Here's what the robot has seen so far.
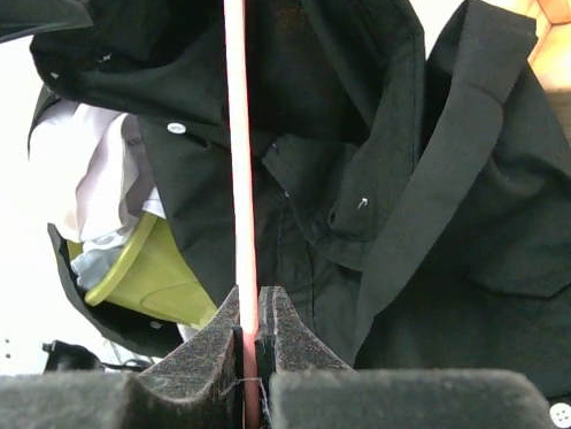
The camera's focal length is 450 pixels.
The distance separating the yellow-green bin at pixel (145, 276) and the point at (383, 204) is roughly 0.203 meters.
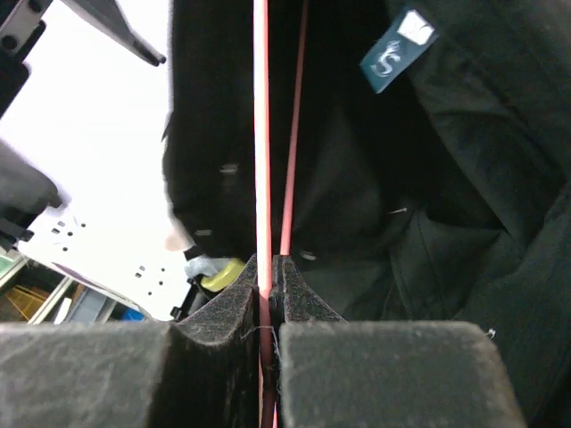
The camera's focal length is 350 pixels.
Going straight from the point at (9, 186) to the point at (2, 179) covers 0.010 meters.
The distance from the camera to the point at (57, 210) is 0.417 meters.
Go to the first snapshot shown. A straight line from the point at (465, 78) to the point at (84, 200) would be 0.256 meters long.
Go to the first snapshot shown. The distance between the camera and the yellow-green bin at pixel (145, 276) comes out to 0.366 meters.
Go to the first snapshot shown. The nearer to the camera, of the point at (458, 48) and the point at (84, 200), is the point at (458, 48).
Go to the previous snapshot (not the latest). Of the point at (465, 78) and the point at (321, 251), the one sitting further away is the point at (321, 251).
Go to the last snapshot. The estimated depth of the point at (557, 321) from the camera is 0.160 meters.
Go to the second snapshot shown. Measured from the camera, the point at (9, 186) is 0.383 meters away.
